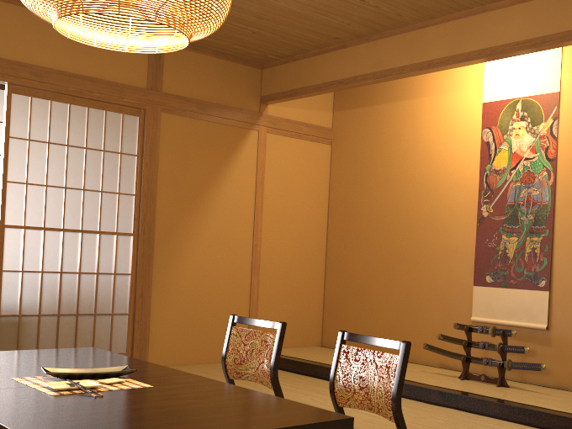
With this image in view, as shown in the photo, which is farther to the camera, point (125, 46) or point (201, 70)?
point (201, 70)

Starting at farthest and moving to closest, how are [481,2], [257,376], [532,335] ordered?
1. [532,335]
2. [481,2]
3. [257,376]

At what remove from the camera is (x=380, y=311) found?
20.4 feet

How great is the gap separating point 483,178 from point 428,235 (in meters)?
0.67

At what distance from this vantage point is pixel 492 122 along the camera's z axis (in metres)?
5.48

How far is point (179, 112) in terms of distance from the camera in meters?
5.86

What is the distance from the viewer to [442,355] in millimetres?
5666

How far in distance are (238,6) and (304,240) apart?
2366 mm

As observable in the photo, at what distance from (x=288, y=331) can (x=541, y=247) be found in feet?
7.90

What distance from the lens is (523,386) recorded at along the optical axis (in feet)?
16.1

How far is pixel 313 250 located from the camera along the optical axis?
6.71m

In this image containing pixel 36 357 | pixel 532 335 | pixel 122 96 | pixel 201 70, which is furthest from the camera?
pixel 201 70

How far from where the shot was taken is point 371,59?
17.6 ft

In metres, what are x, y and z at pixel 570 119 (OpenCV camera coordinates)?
(1.93, -0.64, 4.98)

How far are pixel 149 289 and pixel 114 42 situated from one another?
287 centimetres

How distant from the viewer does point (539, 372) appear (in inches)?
197

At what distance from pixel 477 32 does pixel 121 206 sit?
18.6 ft

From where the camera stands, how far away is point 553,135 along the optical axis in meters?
5.07

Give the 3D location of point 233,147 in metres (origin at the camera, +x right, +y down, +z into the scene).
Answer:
(-0.43, -0.54, 6.18)

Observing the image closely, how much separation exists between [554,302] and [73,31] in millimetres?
3540

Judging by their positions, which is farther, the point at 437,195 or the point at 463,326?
the point at 437,195

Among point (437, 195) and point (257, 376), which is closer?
point (257, 376)

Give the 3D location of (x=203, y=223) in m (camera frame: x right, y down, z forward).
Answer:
(-0.66, 0.07, 5.98)
